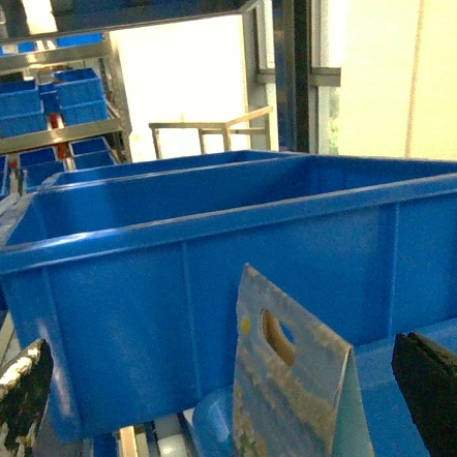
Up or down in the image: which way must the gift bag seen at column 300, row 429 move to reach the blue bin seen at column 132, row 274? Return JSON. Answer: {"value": "up"}
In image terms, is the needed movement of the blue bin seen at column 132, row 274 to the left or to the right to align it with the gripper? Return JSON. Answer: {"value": "right"}
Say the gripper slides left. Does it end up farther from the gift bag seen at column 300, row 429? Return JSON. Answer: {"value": true}
